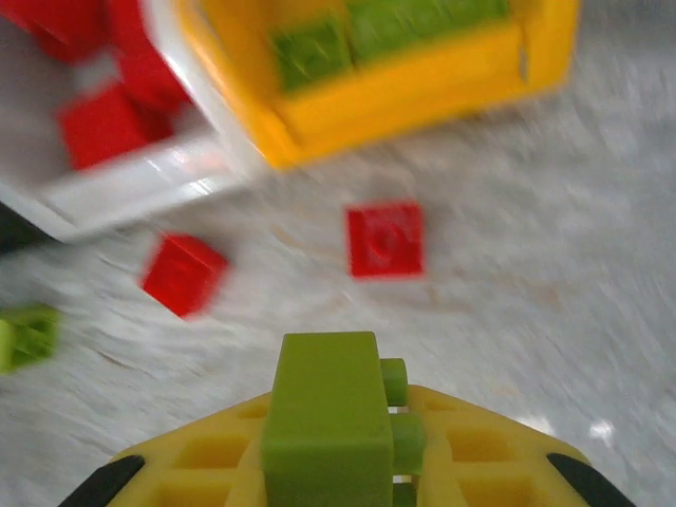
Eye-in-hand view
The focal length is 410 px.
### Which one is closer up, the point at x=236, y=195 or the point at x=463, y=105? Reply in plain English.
The point at x=463, y=105, by the look of it.

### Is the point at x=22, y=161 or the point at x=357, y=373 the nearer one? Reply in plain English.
Going with the point at x=357, y=373.

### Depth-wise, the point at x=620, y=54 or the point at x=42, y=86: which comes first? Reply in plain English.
The closer one is the point at x=620, y=54.

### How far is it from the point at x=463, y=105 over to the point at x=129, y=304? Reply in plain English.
I get 205 mm.

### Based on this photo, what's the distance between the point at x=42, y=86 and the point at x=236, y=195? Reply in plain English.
I'd say 111 mm.

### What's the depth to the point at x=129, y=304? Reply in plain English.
237 mm from the camera.

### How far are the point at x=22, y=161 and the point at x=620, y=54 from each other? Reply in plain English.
That's roughly 265 mm.

